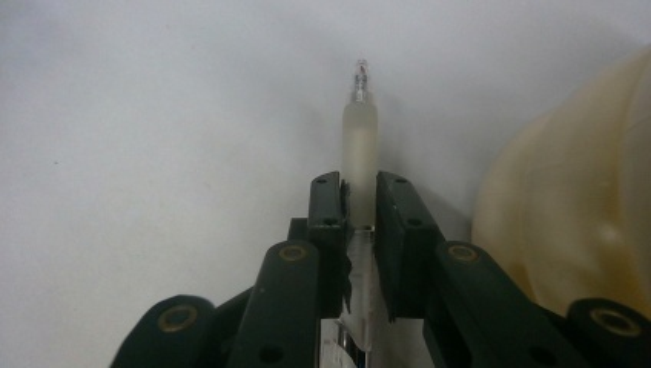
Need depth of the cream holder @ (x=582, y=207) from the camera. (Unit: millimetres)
69 millimetres
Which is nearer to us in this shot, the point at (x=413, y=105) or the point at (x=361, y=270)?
The point at (x=361, y=270)
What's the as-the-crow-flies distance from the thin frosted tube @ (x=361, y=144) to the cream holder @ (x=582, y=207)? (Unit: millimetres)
50 millimetres
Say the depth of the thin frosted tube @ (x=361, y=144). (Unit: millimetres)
89 millimetres
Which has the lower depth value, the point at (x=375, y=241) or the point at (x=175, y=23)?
The point at (x=375, y=241)
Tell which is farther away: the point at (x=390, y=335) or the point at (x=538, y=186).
The point at (x=390, y=335)
